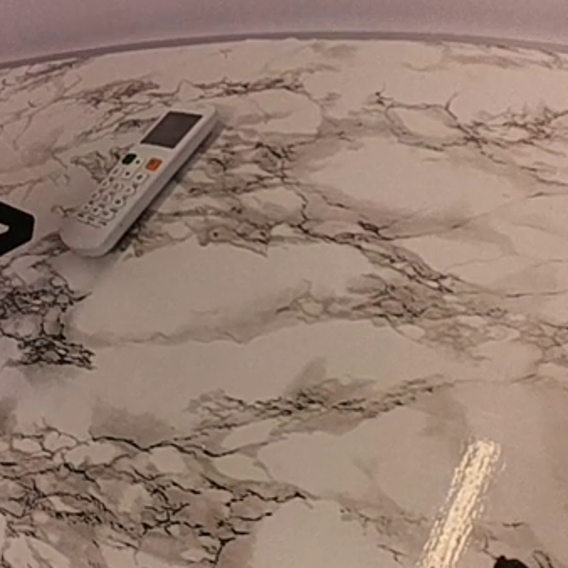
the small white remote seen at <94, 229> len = 0.138 m
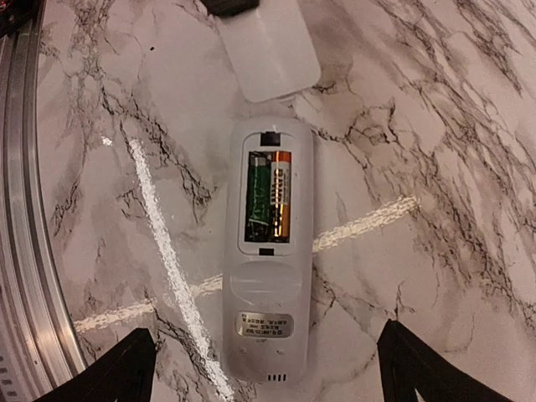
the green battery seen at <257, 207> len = 0.043 m
